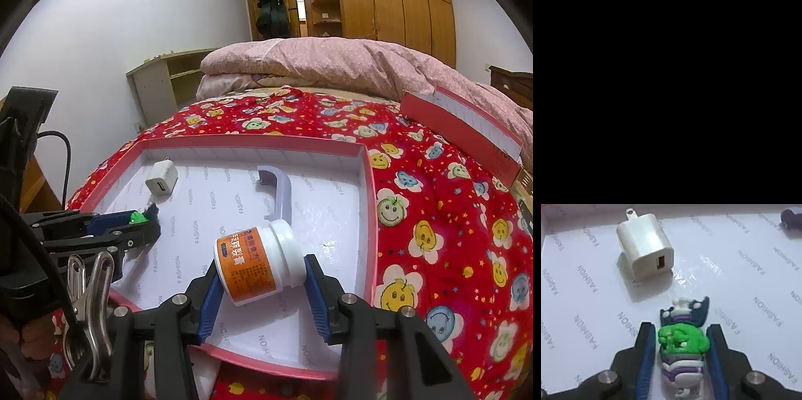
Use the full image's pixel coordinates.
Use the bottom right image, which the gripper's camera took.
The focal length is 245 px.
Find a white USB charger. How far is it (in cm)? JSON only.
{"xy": [645, 247], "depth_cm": 13.2}
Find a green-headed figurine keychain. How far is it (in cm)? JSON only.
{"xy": [682, 343], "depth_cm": 10.6}
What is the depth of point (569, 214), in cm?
16.8
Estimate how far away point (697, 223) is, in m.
0.174
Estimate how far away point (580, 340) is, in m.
0.127
